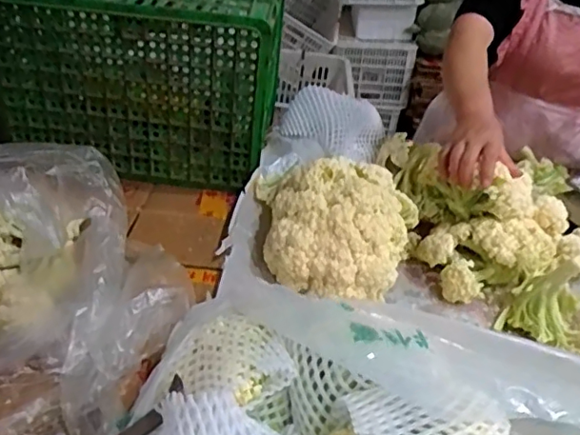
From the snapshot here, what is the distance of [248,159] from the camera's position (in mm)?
1054

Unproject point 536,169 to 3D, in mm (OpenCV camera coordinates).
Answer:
(535, -104, 1229)

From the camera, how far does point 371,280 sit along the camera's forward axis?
0.804 meters

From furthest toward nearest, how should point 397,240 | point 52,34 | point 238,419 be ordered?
point 52,34 > point 397,240 > point 238,419

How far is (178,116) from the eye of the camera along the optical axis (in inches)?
40.35

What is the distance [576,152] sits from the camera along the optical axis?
4.200ft

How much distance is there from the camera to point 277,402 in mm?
566

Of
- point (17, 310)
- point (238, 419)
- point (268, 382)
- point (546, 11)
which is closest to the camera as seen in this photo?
point (238, 419)

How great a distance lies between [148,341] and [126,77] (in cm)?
53.2

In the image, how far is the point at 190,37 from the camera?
90.2 cm

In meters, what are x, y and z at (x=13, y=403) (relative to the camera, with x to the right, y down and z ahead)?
(-0.323, 0.218, 0.628)

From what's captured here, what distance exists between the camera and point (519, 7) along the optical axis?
1.140m

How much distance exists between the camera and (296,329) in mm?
572

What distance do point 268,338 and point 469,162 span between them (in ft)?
1.564

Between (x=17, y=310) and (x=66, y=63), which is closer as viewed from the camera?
(x=17, y=310)

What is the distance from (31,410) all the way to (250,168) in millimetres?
587

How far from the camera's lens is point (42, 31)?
1.001 meters

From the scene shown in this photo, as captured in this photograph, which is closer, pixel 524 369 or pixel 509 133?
pixel 524 369

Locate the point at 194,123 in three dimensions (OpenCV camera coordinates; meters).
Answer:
(-0.181, -0.179, 1.030)

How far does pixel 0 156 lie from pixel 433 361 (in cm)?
61.0

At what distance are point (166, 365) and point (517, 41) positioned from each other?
100.7 cm

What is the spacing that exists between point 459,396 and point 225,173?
0.674 m
